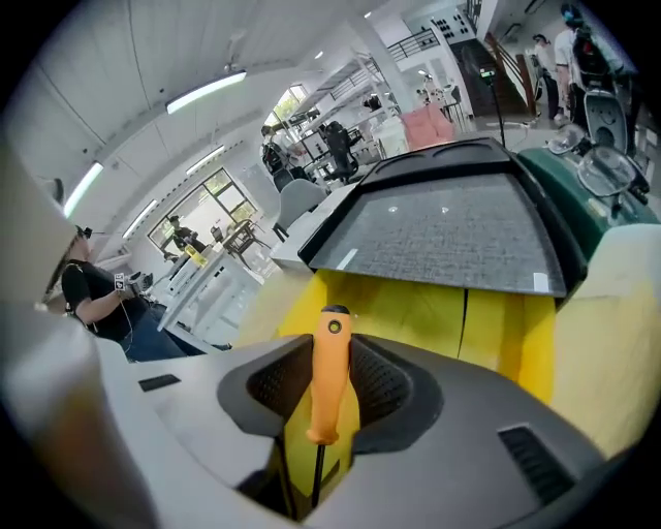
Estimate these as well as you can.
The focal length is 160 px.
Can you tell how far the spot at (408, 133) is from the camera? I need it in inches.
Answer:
Maybe 62.3 in.
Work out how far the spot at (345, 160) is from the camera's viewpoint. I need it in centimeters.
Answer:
Depth: 214.2 cm.
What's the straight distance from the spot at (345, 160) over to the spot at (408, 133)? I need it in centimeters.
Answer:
My estimate is 97.2 cm.
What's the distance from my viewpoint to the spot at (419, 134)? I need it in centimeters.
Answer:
The depth is 152.2 cm.
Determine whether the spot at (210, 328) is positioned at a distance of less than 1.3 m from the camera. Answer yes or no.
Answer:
yes
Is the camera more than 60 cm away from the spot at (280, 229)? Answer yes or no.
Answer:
yes
